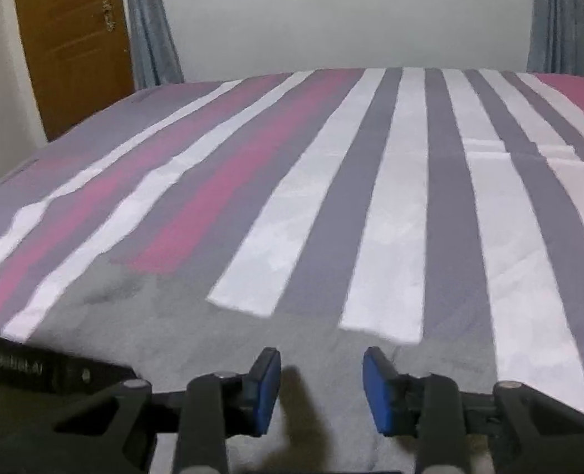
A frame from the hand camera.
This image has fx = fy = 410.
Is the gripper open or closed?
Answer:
It's open.
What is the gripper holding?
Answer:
The gripper doesn't appear to be holding anything.
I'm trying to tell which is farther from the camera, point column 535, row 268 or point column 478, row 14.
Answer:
Point column 478, row 14
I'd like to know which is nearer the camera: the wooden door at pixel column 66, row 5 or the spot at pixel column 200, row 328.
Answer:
The spot at pixel column 200, row 328
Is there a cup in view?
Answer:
No, there's no cup.
